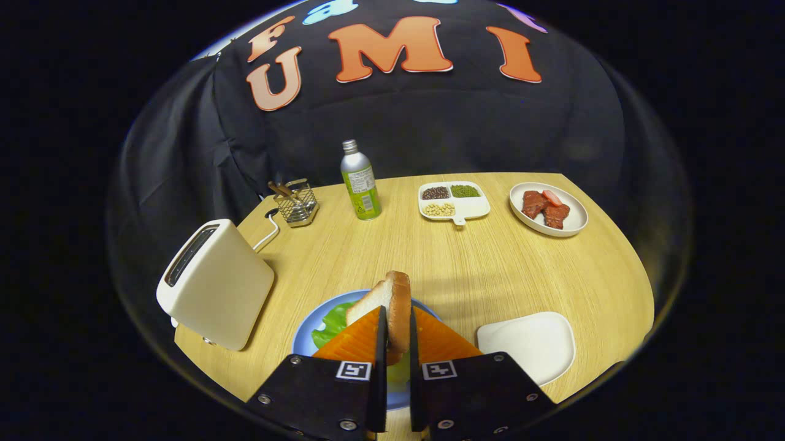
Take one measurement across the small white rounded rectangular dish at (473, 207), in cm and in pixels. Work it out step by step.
Actual size ≈ 16.9 cm
Edge pixels: (418, 203), (489, 203)
Size in pixels = 489 - 418 = 71 px
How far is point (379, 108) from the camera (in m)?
0.540
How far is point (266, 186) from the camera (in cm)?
89.9
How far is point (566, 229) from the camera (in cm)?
32.5
